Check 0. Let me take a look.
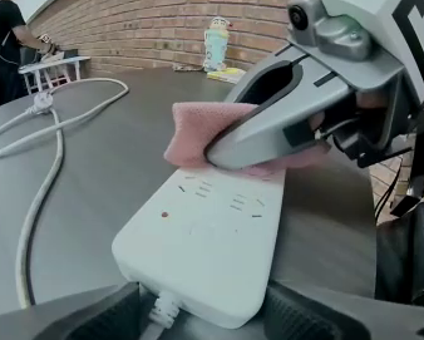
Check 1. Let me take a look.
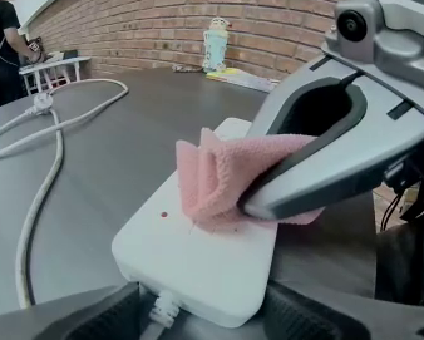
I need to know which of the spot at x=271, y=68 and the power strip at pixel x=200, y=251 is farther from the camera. spot at x=271, y=68
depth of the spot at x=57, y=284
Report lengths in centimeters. 8.4
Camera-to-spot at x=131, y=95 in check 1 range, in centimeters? 40.4
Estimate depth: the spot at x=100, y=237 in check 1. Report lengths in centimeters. 11.8
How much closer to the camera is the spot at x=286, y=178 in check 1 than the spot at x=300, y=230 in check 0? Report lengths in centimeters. 4.2
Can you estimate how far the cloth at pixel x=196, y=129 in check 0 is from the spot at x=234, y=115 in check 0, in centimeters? 2.9
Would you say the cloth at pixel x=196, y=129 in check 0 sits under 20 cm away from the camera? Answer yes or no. Yes
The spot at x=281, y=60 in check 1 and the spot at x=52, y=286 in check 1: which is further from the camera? spot at x=281, y=60 in check 1
